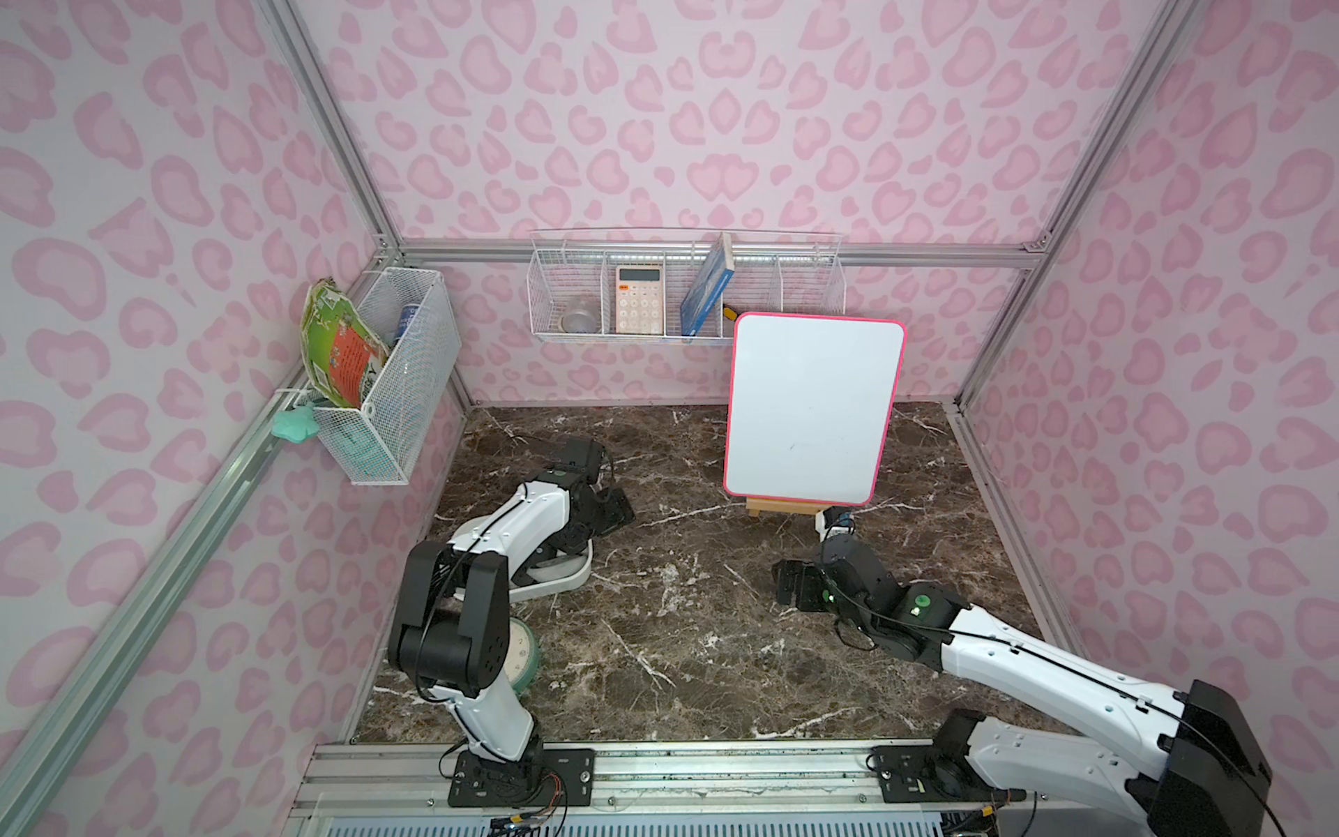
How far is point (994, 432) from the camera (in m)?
1.176
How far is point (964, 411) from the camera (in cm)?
126.2
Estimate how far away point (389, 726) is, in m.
0.803
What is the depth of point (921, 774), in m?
0.745
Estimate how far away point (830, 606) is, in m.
0.687
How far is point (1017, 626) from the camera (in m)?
0.891
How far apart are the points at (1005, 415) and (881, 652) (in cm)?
61.6
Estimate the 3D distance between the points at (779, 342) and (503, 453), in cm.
65.0
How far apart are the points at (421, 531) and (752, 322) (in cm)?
78.6
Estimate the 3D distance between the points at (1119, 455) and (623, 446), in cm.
89.8
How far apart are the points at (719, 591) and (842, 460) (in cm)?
32.3
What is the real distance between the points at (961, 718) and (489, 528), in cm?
63.8
